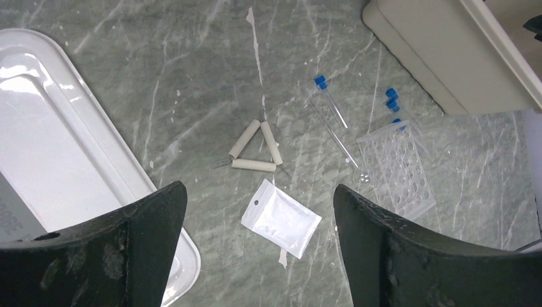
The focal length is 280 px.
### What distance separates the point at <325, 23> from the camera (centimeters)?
~39.1 cm

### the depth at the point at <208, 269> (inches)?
~11.9 in

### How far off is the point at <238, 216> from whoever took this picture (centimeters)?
~32.1 cm

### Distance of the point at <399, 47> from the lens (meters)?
~0.415 m

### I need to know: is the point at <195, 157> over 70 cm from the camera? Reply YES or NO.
NO

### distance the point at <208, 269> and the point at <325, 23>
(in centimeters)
~35.6 cm

